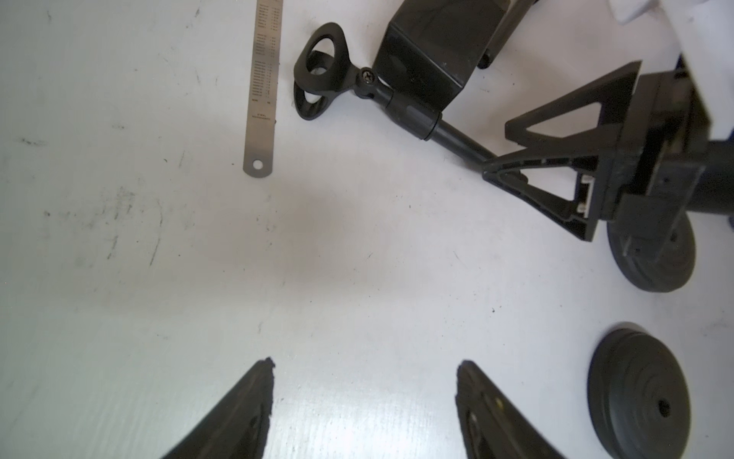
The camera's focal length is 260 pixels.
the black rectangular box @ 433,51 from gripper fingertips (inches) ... 7.8
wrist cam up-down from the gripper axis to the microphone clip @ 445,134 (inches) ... up 2.3
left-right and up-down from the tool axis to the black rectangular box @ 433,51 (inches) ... right 1.9; up 4.4
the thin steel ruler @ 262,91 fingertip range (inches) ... 7.6
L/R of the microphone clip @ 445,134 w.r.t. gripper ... right
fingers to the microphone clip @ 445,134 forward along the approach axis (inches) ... 6.3
